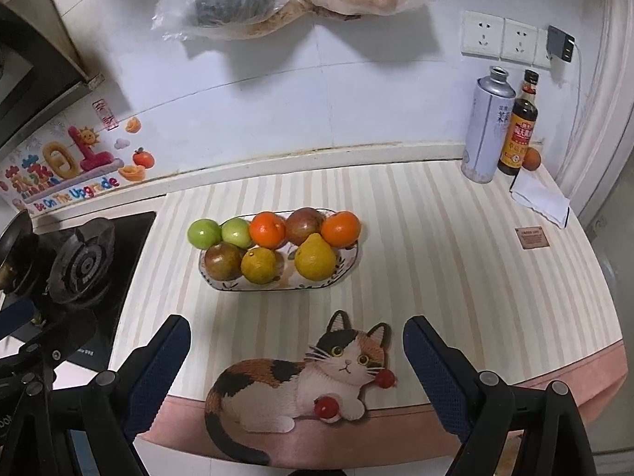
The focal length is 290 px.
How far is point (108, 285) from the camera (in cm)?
52.9
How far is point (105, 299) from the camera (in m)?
0.51
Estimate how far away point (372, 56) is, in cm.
40.9
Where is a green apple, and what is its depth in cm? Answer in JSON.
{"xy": [204, 232], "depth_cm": 47.1}
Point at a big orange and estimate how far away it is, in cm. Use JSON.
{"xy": [268, 226], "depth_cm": 46.5}
